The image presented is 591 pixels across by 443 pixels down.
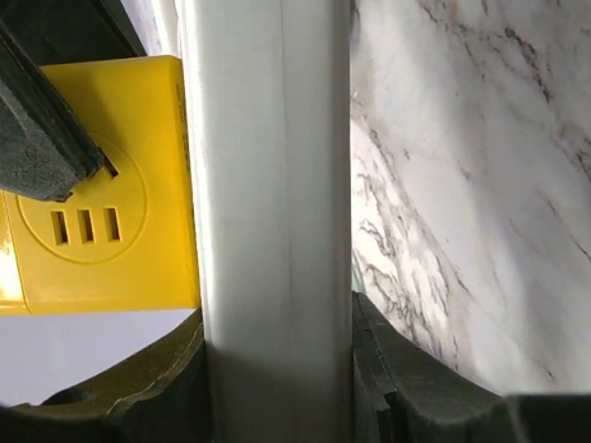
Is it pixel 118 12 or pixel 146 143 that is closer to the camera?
pixel 146 143

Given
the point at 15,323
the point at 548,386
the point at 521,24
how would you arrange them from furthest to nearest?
the point at 15,323
the point at 548,386
the point at 521,24

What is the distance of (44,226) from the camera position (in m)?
0.118

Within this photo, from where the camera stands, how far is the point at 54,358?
0.679 m

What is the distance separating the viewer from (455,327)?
0.769 ft

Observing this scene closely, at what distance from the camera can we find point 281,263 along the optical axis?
9.6 cm

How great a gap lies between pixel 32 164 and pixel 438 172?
0.165 m

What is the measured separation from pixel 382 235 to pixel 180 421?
20.8 centimetres

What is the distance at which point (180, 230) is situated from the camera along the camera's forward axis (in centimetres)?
11.7

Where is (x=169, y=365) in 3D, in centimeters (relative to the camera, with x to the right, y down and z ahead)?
(-2.3, 2.6, 9.0)

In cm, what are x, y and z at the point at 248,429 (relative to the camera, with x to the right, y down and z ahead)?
(-1.0, 4.4, 10.3)

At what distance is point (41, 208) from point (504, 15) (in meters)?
0.155

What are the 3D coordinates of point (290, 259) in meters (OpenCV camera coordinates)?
(-0.001, 0.007, 0.095)

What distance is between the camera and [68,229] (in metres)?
0.117

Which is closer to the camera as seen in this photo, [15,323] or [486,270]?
[486,270]

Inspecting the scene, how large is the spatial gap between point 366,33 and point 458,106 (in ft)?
0.238

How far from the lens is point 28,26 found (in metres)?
0.172

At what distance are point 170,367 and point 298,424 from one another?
1.22 inches

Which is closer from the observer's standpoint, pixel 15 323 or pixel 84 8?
pixel 84 8

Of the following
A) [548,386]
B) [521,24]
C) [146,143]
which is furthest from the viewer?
[548,386]

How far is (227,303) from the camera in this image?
3.85 inches

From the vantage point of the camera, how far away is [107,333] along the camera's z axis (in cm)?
70.9

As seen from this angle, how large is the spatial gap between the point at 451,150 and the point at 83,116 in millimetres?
148
